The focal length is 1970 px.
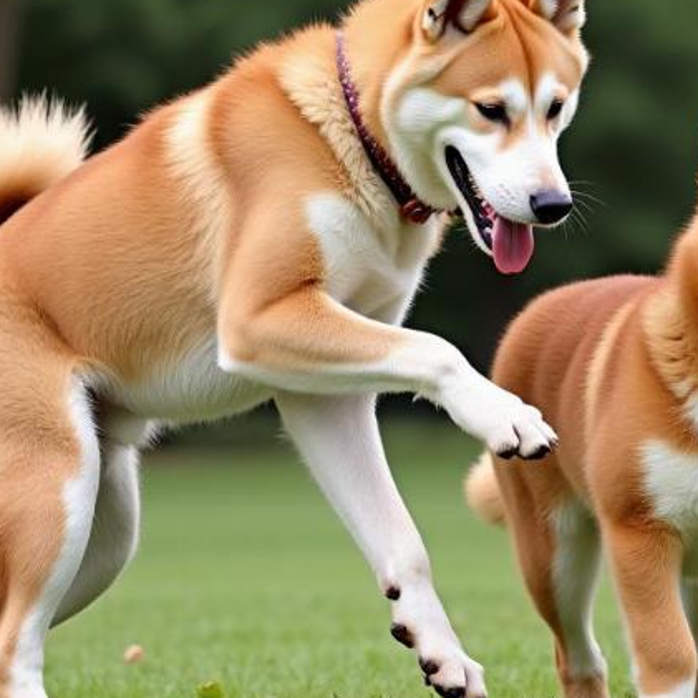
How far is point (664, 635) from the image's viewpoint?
4.48 metres

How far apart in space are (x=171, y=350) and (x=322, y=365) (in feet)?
1.81

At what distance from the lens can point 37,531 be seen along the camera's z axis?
4.85 m

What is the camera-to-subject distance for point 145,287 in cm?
513

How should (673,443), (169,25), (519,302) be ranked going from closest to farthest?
1. (673,443)
2. (169,25)
3. (519,302)

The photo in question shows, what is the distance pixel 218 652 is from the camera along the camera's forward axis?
22.6 ft

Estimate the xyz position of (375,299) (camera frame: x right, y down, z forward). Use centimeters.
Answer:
(7, -13, 511)

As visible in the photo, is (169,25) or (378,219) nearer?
(378,219)

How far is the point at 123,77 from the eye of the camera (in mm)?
26382

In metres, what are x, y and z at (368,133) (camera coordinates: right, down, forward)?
(0.05, -0.54, 4.93)

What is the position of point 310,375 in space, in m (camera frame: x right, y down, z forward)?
(-0.09, 0.06, 4.78)

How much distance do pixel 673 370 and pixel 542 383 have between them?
0.79 metres

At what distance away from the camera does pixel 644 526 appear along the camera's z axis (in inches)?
179

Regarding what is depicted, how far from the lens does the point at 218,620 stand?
8078 mm

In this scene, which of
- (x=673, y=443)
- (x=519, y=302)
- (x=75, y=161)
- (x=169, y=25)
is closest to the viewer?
(x=673, y=443)

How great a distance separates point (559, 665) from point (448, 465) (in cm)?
1690

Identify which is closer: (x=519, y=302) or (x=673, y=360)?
(x=673, y=360)

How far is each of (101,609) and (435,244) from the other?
4.37m

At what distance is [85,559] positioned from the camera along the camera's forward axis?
5.37 meters

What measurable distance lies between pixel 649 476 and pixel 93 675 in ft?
8.50

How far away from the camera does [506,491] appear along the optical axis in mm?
5369

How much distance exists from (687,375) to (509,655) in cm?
217
